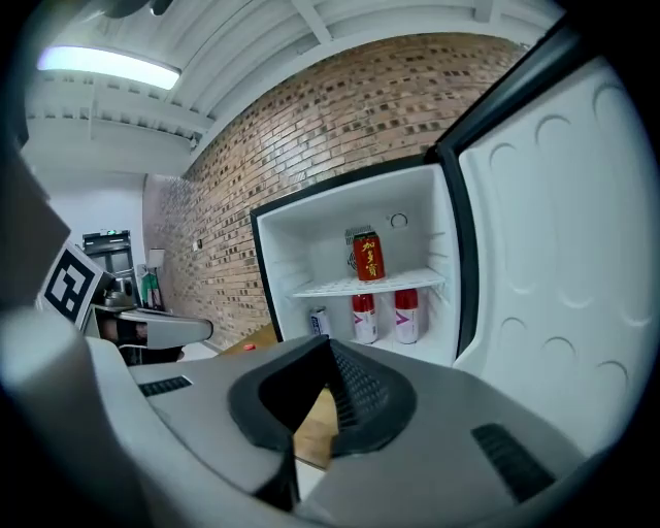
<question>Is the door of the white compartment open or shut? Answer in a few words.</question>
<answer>It's open</answer>
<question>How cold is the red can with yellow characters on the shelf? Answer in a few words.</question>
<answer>Can't tell from the photo</answer>
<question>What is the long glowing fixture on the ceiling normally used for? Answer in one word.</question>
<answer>Lighting</answer>
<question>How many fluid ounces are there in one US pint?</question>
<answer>There are 16 US fluid ounces in one US pint.</answer>
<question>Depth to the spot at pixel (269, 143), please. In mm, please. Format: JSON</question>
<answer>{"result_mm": 890}</answer>
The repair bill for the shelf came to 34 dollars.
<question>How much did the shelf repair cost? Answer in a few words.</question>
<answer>34 dollars</answer>
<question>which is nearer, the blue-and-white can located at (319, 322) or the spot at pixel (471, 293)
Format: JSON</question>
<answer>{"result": "spot at pixel (471, 293)"}</answer>
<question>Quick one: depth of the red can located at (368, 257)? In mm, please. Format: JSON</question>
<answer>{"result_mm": 338}</answer>
